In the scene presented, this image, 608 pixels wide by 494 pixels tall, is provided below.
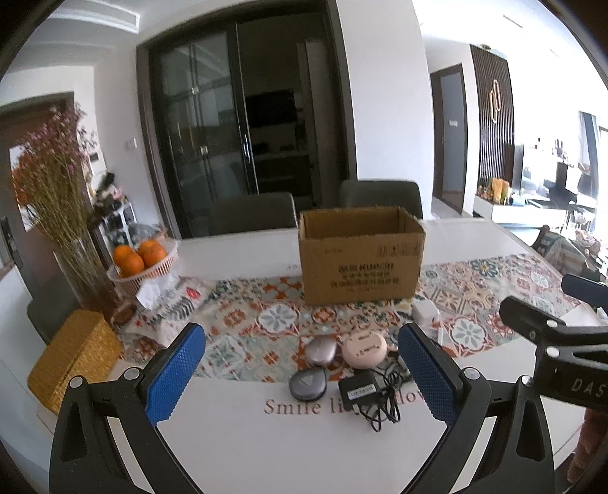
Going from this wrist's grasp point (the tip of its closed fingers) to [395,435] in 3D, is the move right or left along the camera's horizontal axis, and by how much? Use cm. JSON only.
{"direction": "right", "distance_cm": 12.4}

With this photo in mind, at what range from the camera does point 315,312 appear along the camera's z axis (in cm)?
45.9

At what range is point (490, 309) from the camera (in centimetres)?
37.2

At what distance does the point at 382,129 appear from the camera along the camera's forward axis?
1328 millimetres

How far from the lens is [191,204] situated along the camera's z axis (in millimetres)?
1776

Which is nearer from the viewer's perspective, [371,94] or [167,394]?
[167,394]

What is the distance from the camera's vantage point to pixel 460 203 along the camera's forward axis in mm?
2851

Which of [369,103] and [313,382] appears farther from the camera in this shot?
[369,103]

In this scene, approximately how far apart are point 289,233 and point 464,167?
9.367 feet

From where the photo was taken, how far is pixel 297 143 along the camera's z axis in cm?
264.8

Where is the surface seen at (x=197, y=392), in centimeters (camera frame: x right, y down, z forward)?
(-17.1, 22.0, 31.0)

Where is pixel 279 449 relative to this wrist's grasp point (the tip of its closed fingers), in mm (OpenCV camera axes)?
(-28, 215, 99)

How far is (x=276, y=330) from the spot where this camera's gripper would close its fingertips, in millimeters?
316

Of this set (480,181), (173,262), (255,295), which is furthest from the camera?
(480,181)

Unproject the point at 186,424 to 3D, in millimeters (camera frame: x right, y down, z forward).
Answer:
(-176, 253, 256)

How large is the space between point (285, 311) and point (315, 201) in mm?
1517

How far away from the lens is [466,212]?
248.6 centimetres

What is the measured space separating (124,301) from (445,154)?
4.206m

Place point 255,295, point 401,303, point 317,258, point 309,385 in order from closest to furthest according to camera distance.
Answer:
point 309,385, point 317,258, point 401,303, point 255,295

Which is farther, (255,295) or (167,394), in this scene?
(255,295)

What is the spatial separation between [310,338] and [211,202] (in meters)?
1.659

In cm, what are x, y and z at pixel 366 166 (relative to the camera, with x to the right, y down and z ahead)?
(44.5, -63.0, 146.9)

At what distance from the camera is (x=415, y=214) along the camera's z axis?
916 millimetres

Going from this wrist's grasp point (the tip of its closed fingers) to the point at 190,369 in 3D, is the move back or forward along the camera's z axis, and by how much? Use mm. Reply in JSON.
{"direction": "back", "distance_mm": 40}

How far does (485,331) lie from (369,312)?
249 millimetres

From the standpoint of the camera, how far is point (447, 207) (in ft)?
9.719

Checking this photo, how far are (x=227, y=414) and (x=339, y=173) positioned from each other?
5.644 feet
